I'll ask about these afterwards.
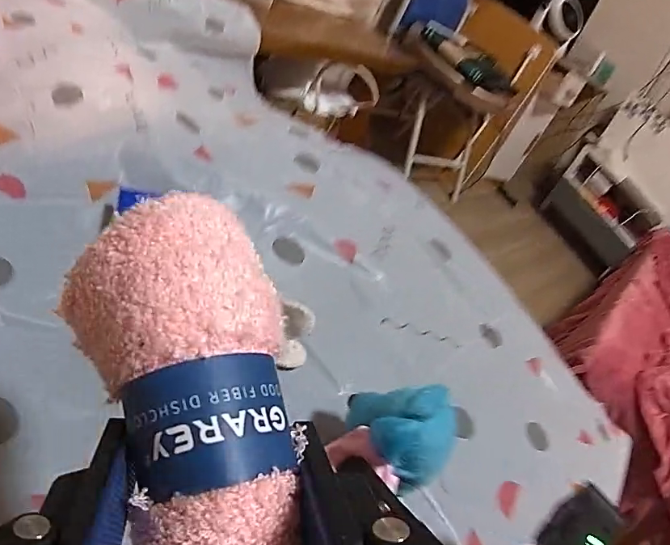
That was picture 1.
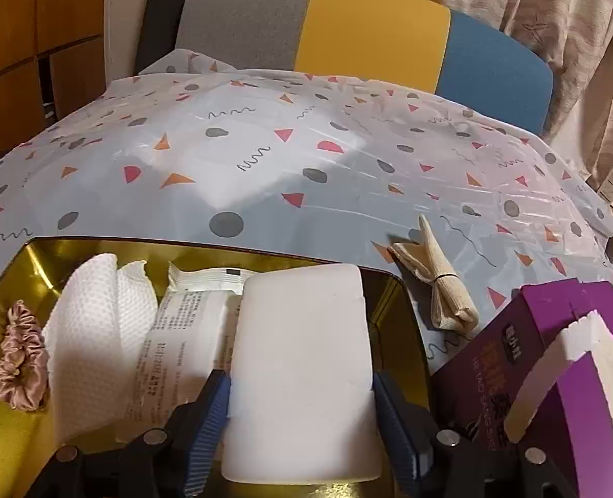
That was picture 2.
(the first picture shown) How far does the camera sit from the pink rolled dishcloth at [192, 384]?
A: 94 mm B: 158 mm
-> A: 94 mm
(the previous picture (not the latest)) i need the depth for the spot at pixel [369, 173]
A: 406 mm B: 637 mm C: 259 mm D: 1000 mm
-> B: 637 mm
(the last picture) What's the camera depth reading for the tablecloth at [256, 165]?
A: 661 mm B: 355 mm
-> B: 355 mm
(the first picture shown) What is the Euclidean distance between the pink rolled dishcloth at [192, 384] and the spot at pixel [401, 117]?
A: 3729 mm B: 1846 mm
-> B: 1846 mm
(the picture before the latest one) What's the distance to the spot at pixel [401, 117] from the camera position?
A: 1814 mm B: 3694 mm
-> A: 1814 mm
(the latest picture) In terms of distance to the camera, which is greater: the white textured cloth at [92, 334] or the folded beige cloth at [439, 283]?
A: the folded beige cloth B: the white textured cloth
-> A: the folded beige cloth
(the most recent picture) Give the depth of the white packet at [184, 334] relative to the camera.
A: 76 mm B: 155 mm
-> B: 155 mm
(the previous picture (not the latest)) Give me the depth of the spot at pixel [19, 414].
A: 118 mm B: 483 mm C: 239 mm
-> C: 239 mm
